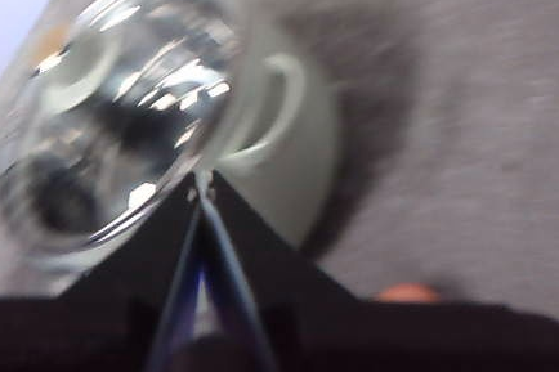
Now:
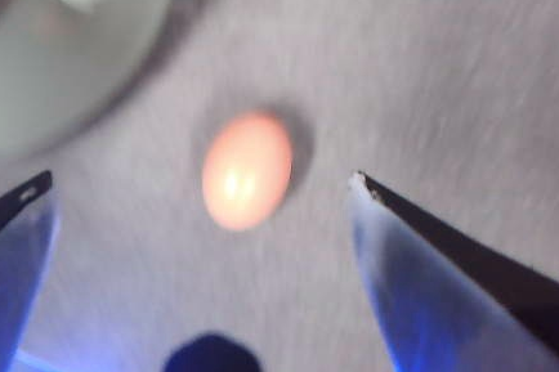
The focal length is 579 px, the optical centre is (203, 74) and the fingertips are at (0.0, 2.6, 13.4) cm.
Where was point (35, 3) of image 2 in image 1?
[209, 166]
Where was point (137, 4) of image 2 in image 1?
[295, 176]
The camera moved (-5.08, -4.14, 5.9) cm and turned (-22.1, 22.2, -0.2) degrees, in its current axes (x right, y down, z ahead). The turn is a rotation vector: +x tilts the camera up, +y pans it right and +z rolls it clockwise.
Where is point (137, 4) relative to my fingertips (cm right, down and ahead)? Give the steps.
Same point in image 1: (295, 176)
Lens distortion: small
Corrected for the turn = (295, 176) rotated by (22.1, -22.2, 0.2) degrees = (64, -53)
Parallax in x = 64 − 137 = -73 px
Pixels from centre = 64 − 203 = -139 px
Depth = (focal length × move right − pixels from centre × move ahead) ÷ parallax = (579 × (-5.08) − (-139) × 5.9) ÷ (-73) = (-2941.32 − (-820.1)) ÷ (-73) = -2121.22 ÷ (-73) = 29.1 cm
Right of the camera = (x − centre x) × depth ÷ focal length = (137 − 203) × 29.1 ÷ 579 = -3.3 cm
Down from the camera = (y − centre y) × depth ÷ focal length = (4 − 74) × 29.1 ÷ 579 = -3.5 cm
Offset = (right, down, depth) − fingertips = (-3.3, -3.5, 29.1) − (0.0, 2.6, 13.4) = (-3.3, -6.1, 15.7) cm
Would the fingertips close on that exact spot? no
